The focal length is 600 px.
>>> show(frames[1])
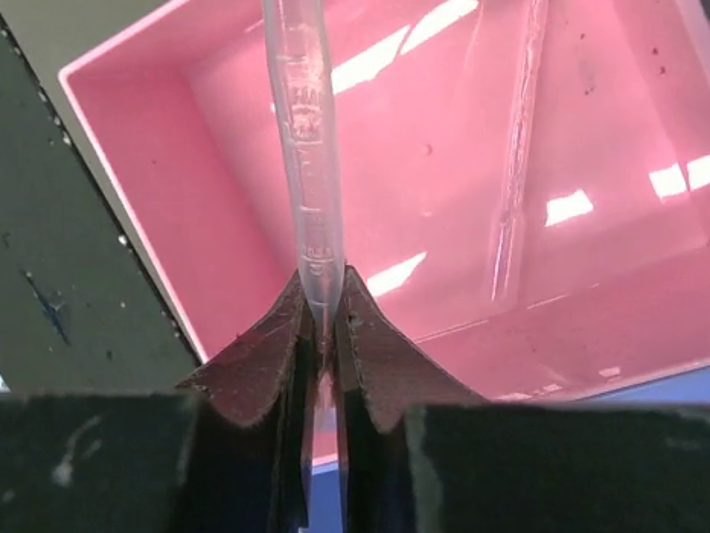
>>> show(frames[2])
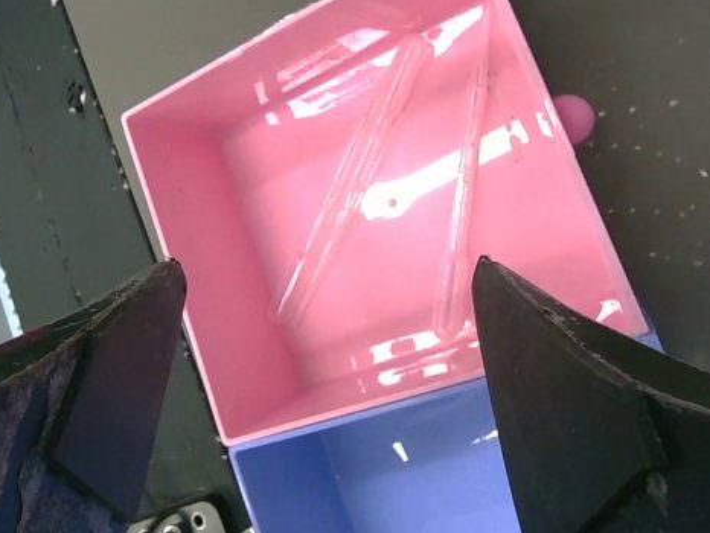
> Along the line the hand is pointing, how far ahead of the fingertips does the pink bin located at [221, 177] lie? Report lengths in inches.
5.0in more.
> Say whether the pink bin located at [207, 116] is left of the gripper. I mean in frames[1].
yes
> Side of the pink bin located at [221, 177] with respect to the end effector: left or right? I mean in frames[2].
For the pink bin located at [221, 177], it's left.
